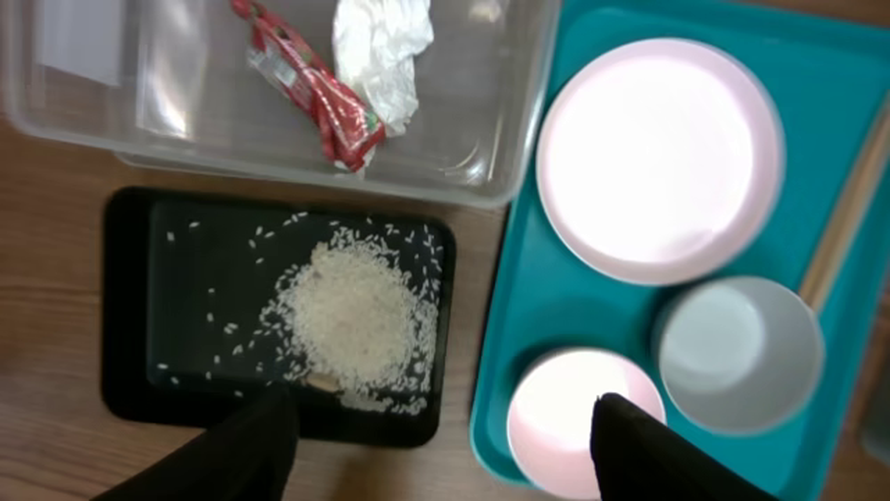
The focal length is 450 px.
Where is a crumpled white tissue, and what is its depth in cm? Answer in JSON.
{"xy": [378, 50], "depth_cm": 32.6}
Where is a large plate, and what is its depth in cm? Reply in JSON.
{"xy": [662, 159], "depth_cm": 36.1}
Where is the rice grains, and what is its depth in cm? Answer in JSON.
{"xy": [356, 313], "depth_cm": 37.8}
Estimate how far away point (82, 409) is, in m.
0.397
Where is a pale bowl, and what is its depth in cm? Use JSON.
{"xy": [737, 347], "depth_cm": 37.8}
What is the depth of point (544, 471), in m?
0.361
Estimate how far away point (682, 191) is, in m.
0.364
